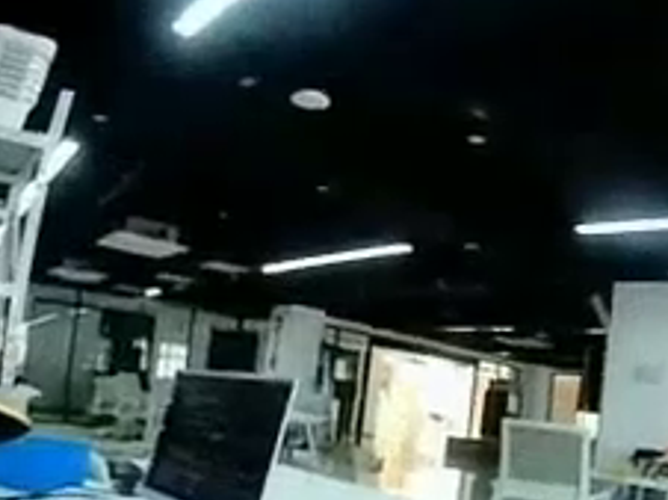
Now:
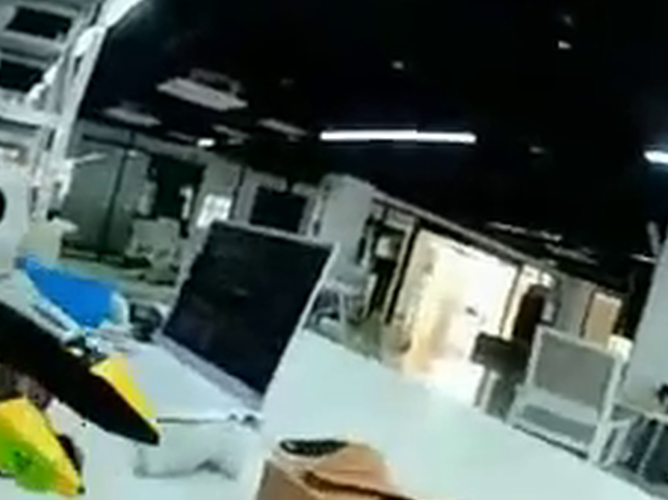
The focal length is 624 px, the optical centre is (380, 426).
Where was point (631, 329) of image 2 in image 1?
[594, 402]
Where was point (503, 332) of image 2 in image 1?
[472, 433]
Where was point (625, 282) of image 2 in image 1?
[580, 358]
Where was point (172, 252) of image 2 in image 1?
[137, 406]
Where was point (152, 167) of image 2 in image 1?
[104, 323]
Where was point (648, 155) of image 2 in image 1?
[578, 229]
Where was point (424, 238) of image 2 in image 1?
[378, 354]
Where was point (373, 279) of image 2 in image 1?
[336, 404]
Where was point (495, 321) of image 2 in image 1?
[461, 423]
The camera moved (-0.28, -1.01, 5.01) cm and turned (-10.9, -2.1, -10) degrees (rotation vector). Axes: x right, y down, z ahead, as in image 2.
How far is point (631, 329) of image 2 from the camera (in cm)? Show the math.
Same point in image 1: (594, 402)
Lens distortion: too large to triangulate
Depth ~ 516.5 cm
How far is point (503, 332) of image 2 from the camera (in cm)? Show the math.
Same point in image 1: (472, 433)
Lens distortion: small
Without the rotation = (472, 433) rotated by (10.9, 2.1, 10) degrees = (505, 332)
Shift in x = 505 - 503 = 2 px, too small to triangulate
Depth ~ 521.1 cm
